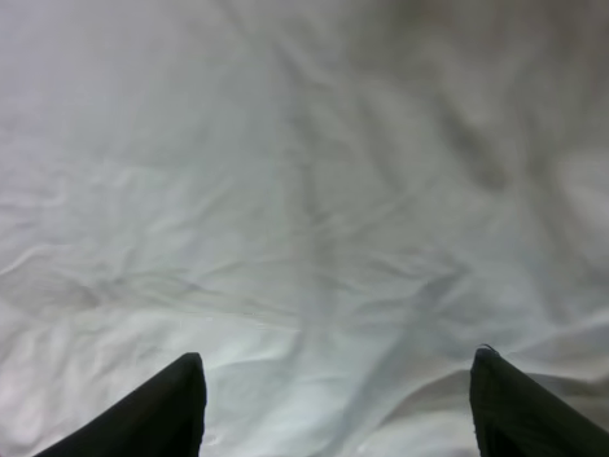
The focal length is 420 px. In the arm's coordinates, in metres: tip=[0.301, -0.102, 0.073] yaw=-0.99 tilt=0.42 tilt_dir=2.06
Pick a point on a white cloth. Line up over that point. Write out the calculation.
White cloth: pixel (338, 194)
Spot straight below the gripper: (421, 246)
Error right in the picture ≈ -0.036 m
Error up in the picture ≈ 0.016 m
Picture right, in the arm's axes = (cos(yaw), sin(yaw)) = (cos(-0.99), sin(-0.99)) = (0.549, -0.836)
Picture up, in the arm's axes = (-sin(yaw), cos(yaw)) = (0.836, 0.549)
Move = error right × picture right + error up × picture up = -0.036 × (0.549, -0.836) + 0.016 × (0.836, 0.549) = (-0.006, 0.039) m
Goal = tip + move = (0.301, -0.102) + (-0.006, 0.039) = (0.295, -0.063) m
Distance to move = √((-0.006)² + 0.039²) = 0.039 m
Lined up already (within 0.02 m)? 0.039 ≥ 0.02, so no
